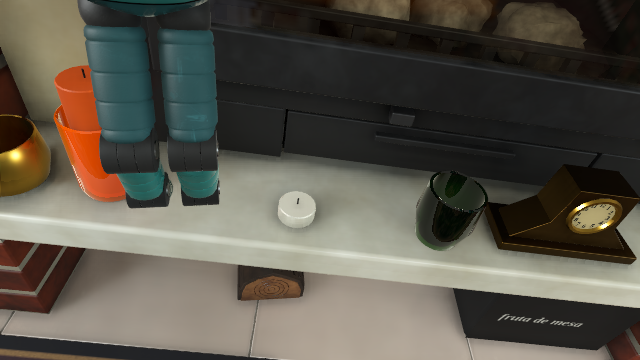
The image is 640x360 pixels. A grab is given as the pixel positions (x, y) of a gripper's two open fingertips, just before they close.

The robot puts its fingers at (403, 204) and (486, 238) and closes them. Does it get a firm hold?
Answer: Yes

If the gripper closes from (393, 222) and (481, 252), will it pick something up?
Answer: No

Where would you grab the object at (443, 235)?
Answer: [[411, 193], [486, 231]]

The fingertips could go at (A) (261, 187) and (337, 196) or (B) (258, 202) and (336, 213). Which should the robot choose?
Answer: B

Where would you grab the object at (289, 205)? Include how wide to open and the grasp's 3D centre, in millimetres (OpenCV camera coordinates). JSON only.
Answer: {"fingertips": [[268, 207], [325, 216]], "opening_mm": 59, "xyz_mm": [-24, 33, 402]}

